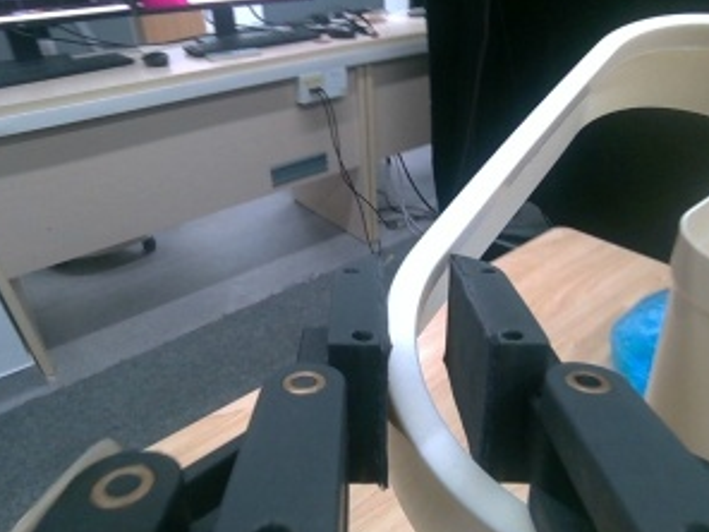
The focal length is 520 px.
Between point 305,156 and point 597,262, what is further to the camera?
point 305,156

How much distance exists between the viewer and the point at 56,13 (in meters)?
1.457

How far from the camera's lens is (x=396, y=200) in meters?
2.227

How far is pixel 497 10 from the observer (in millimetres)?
1393

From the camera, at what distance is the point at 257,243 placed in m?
2.024

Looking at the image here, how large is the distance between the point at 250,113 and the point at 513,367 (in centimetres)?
153.3

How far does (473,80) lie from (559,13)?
27.9 centimetres

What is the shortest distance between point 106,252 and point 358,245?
975 millimetres

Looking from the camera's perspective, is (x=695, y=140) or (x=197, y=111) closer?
(x=695, y=140)

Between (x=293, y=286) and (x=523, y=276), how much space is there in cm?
114.4

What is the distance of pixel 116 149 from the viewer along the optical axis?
1.336 m

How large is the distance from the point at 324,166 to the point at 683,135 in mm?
1025

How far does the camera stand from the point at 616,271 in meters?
0.712

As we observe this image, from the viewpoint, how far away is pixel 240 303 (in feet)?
5.589

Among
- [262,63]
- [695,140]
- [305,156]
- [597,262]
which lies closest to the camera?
[597,262]

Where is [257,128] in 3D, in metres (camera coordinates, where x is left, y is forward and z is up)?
(0.284, 1.534, 0.404)

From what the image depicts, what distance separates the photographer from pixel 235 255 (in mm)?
1963

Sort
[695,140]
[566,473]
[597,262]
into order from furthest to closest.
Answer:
[695,140]
[597,262]
[566,473]

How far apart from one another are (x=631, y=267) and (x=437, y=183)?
1079 millimetres

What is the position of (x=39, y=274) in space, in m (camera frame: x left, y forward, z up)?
(1.152, 1.911, -0.031)

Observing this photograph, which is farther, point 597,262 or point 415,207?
point 415,207

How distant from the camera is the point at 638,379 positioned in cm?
50.4

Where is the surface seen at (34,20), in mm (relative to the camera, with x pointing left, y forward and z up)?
(874, 1431, 672)
